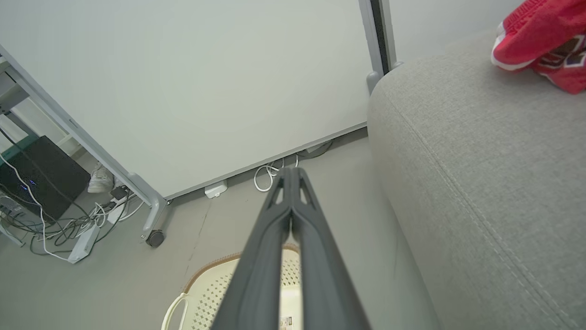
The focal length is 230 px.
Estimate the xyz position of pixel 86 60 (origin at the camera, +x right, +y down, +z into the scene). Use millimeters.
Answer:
(-586, -296, 618)

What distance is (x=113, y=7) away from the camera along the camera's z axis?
21.54 inches

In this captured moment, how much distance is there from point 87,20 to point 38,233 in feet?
5.184

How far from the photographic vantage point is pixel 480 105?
25.1cm

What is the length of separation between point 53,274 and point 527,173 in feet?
5.366

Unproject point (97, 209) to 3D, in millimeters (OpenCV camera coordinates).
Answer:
(-1109, 252, 1264)

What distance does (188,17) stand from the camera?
575mm

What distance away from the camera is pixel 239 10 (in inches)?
22.56

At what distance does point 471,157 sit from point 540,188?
6.0cm

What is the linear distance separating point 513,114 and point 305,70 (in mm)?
544

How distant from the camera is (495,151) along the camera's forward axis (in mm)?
208

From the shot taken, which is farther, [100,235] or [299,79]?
[100,235]

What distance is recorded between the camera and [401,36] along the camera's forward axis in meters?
0.633

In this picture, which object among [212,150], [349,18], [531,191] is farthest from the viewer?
[212,150]

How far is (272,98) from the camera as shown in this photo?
725mm

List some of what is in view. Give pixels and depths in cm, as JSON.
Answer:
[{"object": "shoe", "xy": [100, 179], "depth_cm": 127.5}, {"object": "black box", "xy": [41, 177], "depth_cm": 139.9}]

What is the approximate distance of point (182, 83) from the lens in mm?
679

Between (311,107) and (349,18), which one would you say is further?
(311,107)
